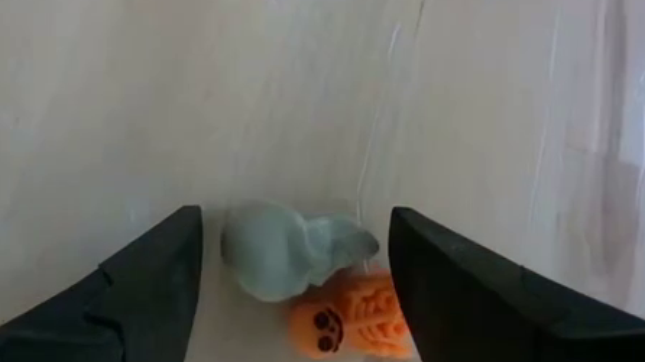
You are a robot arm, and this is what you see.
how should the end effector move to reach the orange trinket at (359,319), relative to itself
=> Right by 0.011 m / down by 0.013 m / back by 0.013 m.
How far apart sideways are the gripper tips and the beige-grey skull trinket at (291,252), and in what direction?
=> Left by 0.004 m.
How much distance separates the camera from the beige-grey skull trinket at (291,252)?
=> 0.097 m.
